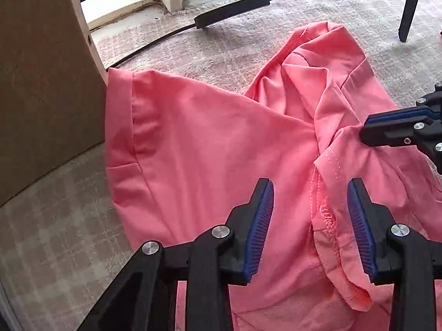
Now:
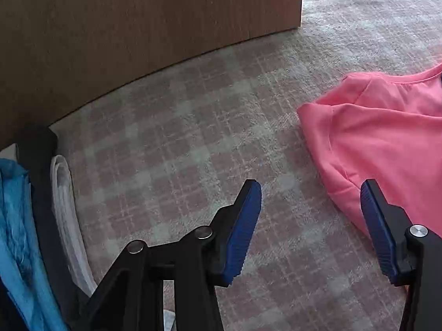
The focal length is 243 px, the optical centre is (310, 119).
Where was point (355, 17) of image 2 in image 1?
hidden
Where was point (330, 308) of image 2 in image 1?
out of view
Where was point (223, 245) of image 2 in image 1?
on the gripper
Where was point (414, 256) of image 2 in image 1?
on the gripper
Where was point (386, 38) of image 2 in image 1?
hidden
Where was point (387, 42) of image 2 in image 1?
hidden
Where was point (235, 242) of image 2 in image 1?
on the gripper
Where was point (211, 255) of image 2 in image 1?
on the gripper
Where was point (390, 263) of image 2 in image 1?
on the gripper
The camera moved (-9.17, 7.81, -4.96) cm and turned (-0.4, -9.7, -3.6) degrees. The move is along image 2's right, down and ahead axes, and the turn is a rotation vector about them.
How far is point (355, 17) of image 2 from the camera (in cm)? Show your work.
In image 1: hidden, so can't triangulate
Depth by eye ≈ 22.4 cm
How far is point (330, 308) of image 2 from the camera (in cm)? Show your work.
In image 1: out of view, so can't triangulate
Depth by eye ≈ 11.5 cm
